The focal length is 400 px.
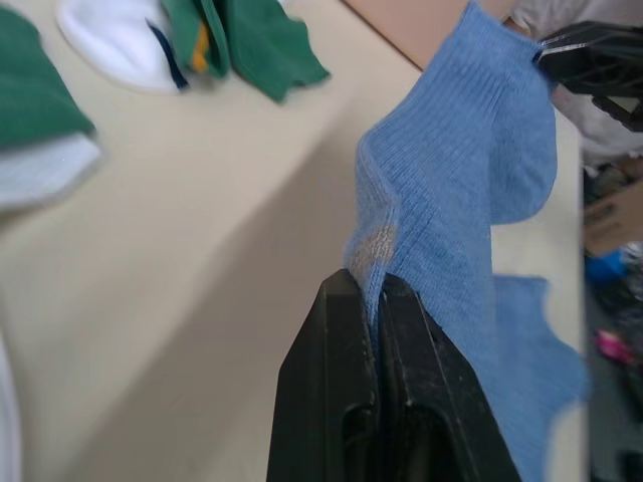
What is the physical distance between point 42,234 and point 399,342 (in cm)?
14.8

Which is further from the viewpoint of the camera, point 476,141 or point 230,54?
point 230,54

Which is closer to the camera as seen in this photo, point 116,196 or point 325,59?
point 116,196

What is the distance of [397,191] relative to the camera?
114 millimetres

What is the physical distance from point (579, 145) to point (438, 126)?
54.1cm

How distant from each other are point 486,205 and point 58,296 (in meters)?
0.164

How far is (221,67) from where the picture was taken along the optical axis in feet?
0.734

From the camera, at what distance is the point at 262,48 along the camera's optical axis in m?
0.263

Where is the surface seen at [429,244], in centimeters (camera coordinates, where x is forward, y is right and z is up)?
(11.7, 3.2, -0.1)

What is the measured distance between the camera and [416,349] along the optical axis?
0.213 ft

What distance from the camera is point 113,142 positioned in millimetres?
186

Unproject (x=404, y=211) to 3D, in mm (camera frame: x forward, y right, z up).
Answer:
(112, 24, 8)

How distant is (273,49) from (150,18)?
0.265 ft

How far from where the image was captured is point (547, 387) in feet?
0.774

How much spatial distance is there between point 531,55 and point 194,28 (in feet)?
0.567

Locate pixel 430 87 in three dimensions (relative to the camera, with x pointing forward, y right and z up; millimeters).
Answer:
(154, 43, 59)

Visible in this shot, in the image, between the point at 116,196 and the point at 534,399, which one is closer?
the point at 116,196

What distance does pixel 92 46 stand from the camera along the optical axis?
202 mm

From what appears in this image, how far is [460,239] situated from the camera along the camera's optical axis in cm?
13.0

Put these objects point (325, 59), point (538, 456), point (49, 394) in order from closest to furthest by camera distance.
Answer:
point (49, 394)
point (538, 456)
point (325, 59)

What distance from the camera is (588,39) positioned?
177 mm

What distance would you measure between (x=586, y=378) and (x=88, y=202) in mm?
305

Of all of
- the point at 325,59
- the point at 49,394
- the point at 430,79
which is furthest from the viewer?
the point at 325,59
